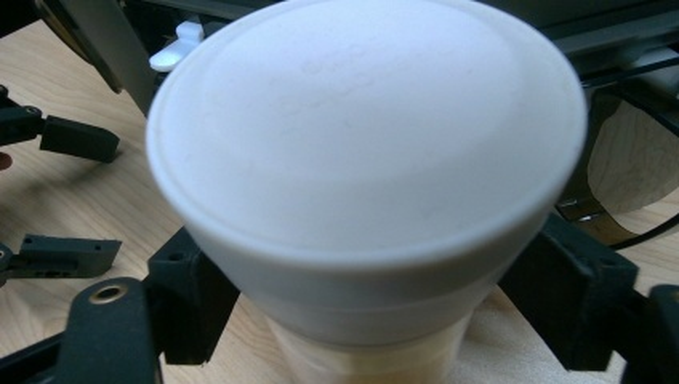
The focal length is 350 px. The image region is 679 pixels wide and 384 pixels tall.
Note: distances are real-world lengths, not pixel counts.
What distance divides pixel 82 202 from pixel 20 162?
6.9 cm

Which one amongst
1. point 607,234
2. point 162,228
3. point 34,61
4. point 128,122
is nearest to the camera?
point 607,234

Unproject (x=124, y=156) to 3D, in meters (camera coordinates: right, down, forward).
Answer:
(-0.129, -0.021, 0.208)

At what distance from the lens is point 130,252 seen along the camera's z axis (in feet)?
0.532

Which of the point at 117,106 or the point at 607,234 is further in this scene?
the point at 117,106

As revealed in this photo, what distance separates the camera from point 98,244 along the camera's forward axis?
0.470 feet

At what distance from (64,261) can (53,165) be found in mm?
107

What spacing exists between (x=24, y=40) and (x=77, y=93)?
15.7cm

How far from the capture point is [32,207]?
0.619ft

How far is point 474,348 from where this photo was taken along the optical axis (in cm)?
11.6

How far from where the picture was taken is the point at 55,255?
0.132 metres

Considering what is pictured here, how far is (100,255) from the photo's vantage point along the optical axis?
14.2 cm

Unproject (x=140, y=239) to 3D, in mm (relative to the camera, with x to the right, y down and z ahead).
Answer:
(-95, 23, 166)

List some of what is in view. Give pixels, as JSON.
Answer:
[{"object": "white-capped jar", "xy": [369, 175]}]

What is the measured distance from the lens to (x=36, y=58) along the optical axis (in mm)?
316

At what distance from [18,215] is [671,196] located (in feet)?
1.025

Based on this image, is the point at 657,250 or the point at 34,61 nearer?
the point at 657,250

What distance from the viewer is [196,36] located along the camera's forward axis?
4.00 inches
